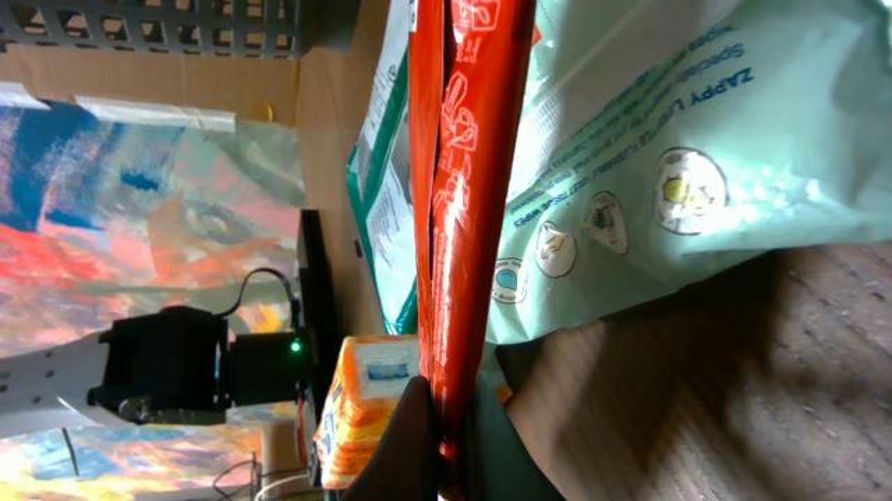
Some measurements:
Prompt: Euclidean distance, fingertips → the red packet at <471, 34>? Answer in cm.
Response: 7.3 cm

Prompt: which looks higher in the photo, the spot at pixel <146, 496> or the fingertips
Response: the fingertips

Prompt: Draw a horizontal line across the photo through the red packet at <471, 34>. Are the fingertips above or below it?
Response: below

